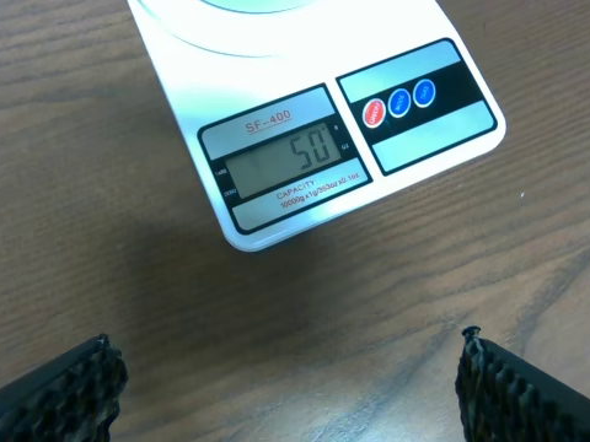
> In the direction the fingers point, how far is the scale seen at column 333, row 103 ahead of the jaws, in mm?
131mm
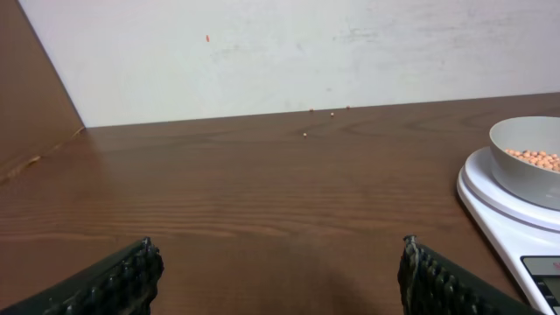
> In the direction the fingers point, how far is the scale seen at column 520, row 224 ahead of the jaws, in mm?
139mm
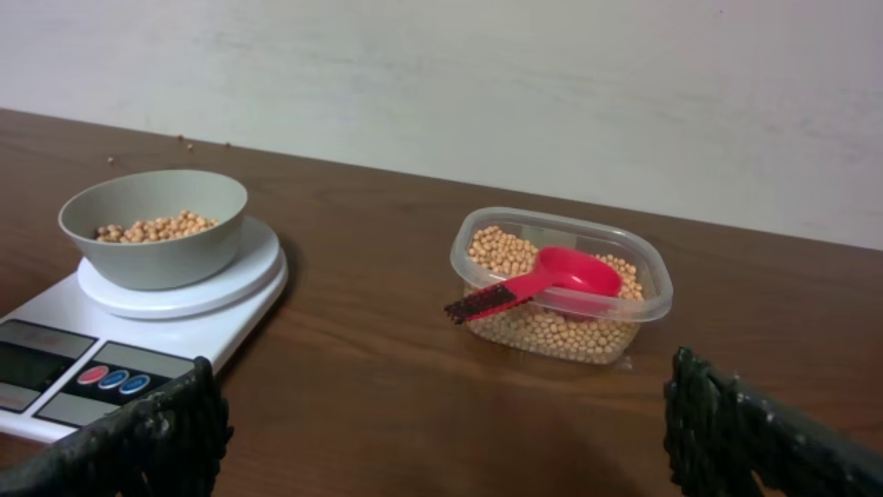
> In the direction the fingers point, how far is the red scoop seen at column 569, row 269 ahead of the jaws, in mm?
234mm
